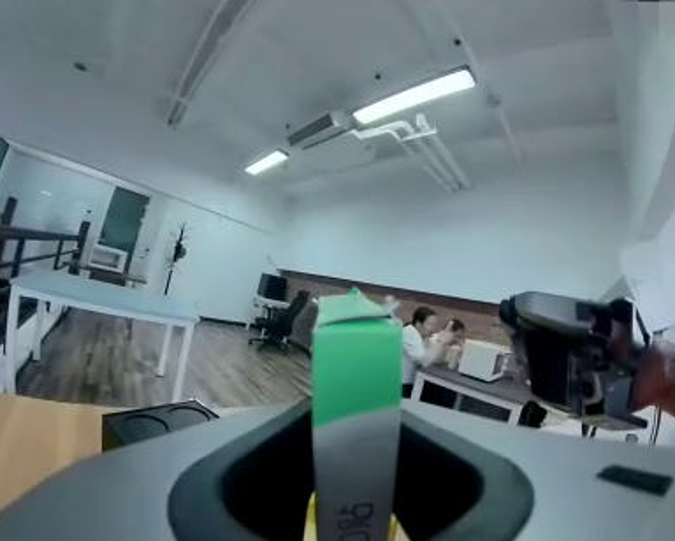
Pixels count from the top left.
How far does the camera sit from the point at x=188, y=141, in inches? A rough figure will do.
168 in

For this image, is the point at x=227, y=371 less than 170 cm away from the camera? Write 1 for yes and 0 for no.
0

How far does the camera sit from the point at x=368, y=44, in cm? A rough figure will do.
205 cm

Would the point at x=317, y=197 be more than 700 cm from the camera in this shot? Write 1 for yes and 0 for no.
0

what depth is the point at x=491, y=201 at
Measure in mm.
2796 mm

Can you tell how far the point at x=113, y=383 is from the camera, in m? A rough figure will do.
1.62 m

